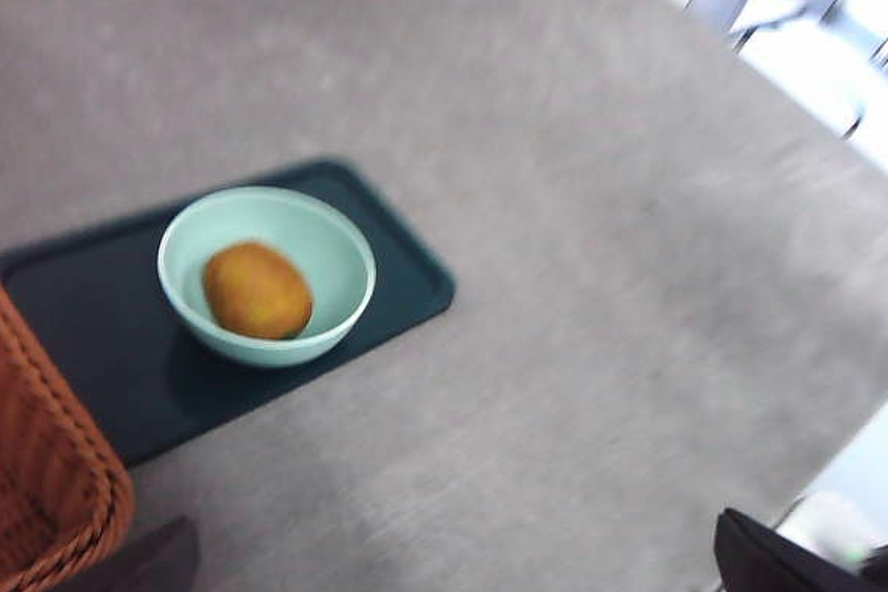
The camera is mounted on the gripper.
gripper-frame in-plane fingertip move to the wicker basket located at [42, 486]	0.20m to the left, 0.10m down
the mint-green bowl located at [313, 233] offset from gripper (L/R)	0.10m to the left
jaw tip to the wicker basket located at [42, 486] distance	0.29m
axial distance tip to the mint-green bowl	0.35m
